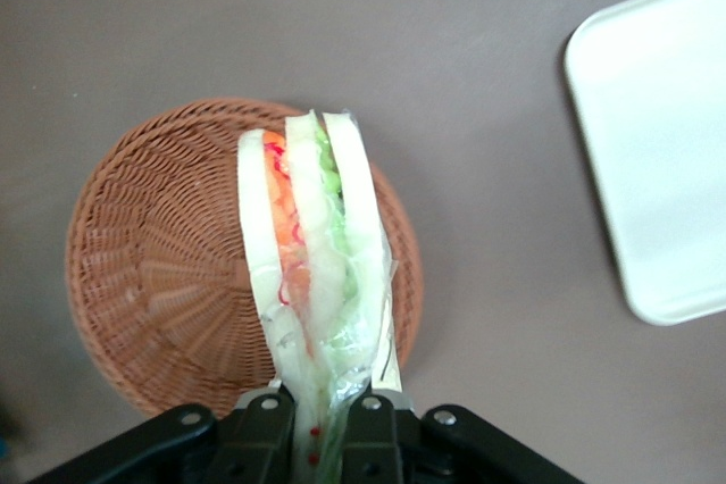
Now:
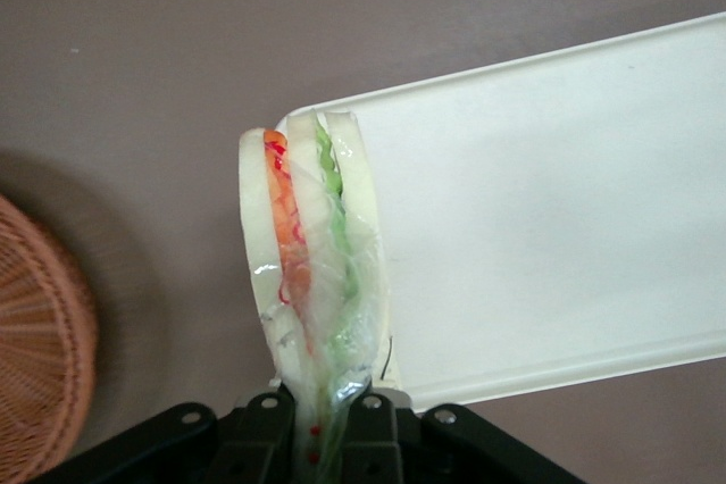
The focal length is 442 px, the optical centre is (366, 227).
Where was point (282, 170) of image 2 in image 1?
moved
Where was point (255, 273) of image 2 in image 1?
moved
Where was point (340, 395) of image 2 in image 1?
moved
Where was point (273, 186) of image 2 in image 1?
moved
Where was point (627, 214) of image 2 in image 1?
out of view
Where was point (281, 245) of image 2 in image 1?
moved
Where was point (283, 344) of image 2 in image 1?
moved
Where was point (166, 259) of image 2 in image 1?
[453, 183]
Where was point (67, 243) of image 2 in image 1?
hidden
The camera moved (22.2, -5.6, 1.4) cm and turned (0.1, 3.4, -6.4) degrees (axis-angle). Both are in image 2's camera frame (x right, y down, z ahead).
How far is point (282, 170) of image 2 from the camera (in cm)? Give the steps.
Same point in image 1: it moved, so can't triangulate
Depth by eye ≈ 16.6 cm
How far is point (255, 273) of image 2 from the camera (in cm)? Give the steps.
Same point in image 1: it moved, so can't triangulate
Depth by eye ≈ 14.6 cm
